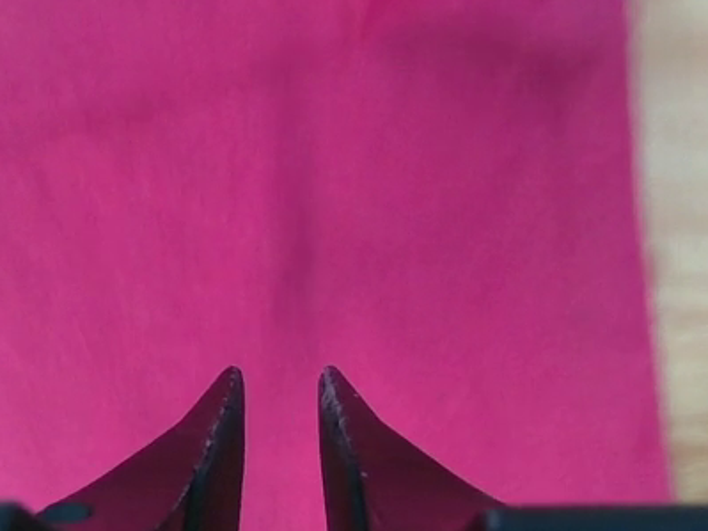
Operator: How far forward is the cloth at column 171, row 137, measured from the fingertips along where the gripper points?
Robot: Approximately 53 mm.
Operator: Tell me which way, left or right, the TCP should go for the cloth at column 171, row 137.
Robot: Looks like left.
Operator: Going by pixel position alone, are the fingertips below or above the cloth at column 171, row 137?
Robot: The fingertips appear below the cloth at column 171, row 137 in the photo.
